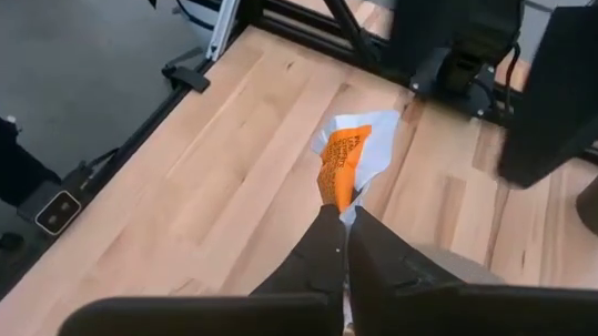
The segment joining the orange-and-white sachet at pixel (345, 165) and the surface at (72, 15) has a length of 215.8 cm.
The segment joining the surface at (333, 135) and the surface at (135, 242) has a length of 37.6 cm.
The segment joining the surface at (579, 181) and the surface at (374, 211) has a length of 32.7 cm.
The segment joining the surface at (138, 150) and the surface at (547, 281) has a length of 55.5 cm.
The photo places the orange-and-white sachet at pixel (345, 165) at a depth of 11.7 cm.
